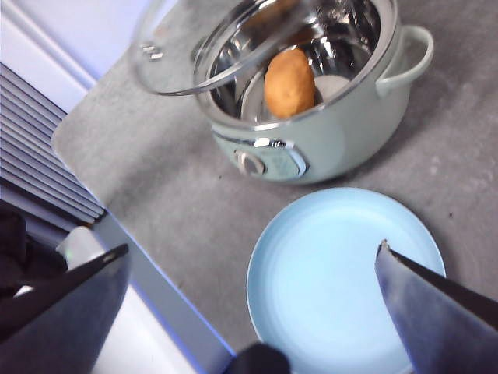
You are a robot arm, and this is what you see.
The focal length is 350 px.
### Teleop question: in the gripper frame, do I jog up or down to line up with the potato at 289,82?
up

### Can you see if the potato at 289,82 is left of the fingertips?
no

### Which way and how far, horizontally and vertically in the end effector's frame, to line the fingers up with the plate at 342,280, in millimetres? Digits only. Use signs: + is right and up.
[94, -157]

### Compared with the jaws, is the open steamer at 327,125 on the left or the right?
right

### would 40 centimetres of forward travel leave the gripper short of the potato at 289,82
no

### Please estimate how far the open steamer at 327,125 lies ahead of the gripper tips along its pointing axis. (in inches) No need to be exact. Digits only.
9

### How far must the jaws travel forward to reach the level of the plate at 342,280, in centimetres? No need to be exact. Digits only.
20

